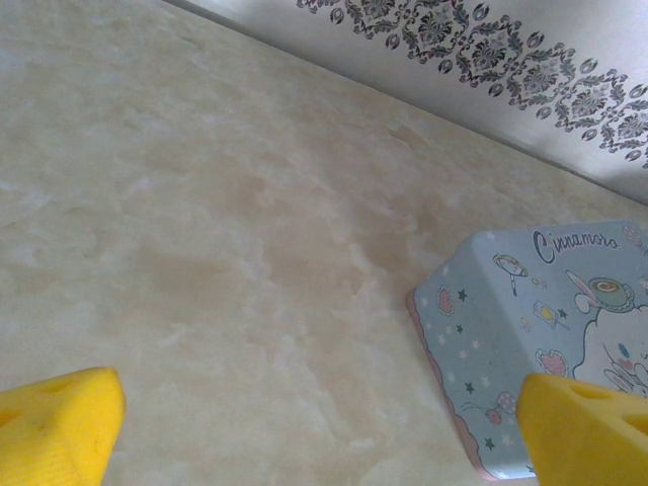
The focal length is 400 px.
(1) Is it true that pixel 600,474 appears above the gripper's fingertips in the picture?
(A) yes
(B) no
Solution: (B)
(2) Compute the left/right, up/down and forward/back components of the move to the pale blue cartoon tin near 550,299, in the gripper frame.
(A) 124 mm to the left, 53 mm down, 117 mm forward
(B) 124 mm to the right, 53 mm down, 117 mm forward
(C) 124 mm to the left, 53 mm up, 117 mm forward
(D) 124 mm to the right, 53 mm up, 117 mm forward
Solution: (B)
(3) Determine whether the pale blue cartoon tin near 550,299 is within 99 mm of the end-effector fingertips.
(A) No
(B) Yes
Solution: (A)
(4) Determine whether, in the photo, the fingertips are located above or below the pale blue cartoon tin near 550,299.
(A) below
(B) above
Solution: (A)
